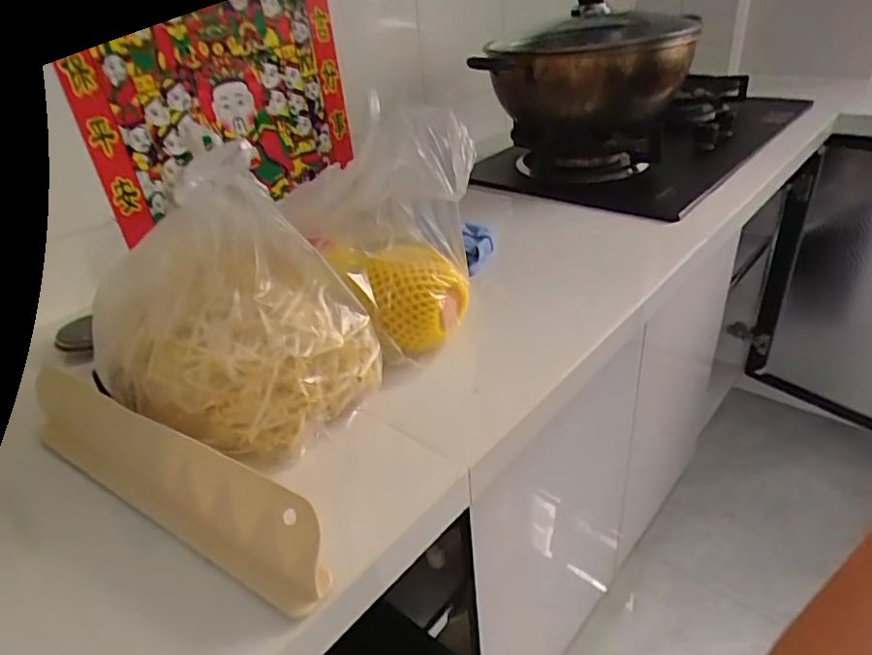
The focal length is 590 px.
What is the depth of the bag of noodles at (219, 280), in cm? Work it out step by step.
Edges: (184, 169), (352, 406)
Actual span ≈ 22.8 cm
Apparent span = sqrt((352 - 184)^2 + (406 - 169)^2) = 291 px
Depth = focal length * actual span / apparent span = 590 * 22.8 / 291 = 46.2 cm
